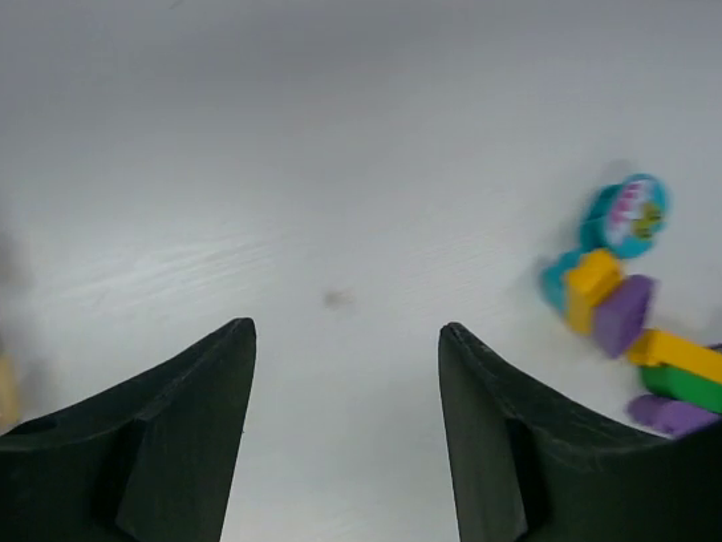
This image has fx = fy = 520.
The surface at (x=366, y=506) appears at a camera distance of three hundred thirty-four millimetres.
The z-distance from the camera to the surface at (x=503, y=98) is three hundred seventy-five millimetres.
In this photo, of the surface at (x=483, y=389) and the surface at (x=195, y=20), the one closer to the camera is the surface at (x=483, y=389).
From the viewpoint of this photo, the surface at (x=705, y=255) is three hundred eighty-five millimetres away.
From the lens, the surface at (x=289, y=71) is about three hundred fifty-five millimetres away.
